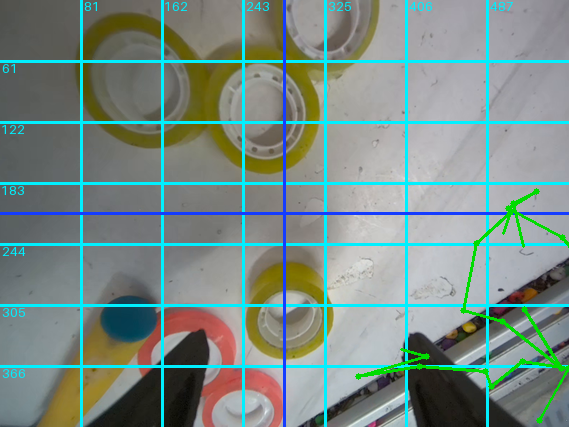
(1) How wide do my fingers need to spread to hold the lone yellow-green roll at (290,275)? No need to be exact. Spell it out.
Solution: Five centimetres
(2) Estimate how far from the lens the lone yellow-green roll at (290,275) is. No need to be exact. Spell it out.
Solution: Thirteen centimetres
